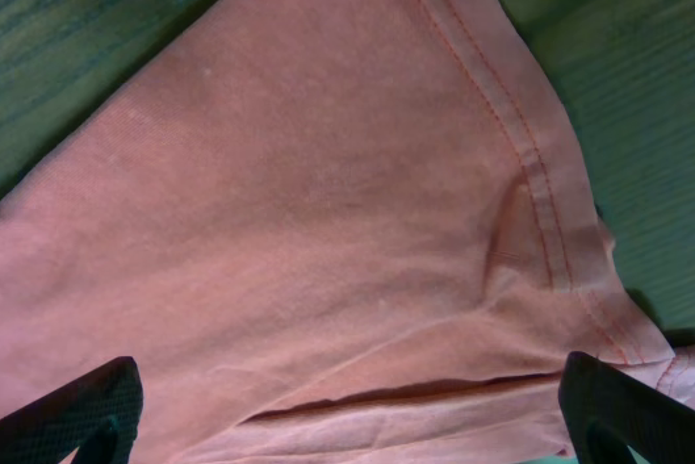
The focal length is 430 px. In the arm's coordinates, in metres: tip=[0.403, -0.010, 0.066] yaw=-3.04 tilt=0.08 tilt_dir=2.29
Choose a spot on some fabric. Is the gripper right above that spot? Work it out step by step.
Fabric: pixel (305, 229)
Going straight down, the gripper lands at: (338, 228)
Gap right in the picture ≈ -0.013 m
Gap up in the picture ≈ 0.000 m
Picture right, in the arm's axes = (cos(yaw), sin(yaw)) = (cos(-3.04), sin(-3.04)) = (-0.995, -0.101)
Picture up, in the arm's axes = (-sin(yaw), cos(yaw)) = (0.101, -0.995)
Move = gap right × picture right + gap up × picture up = -0.013 × (-0.995, -0.101) + 0.000 × (0.101, -0.995) = (0.013, 0.001) m
New position = tip + move = (0.403, -0.010) + (0.013, 0.001) = (0.416, -0.009) m
Distance to move = √(0.013² + 0.001²) = 0.013 m
Lined up (within 0.02 m)? 0.013 < 0.02, so yes
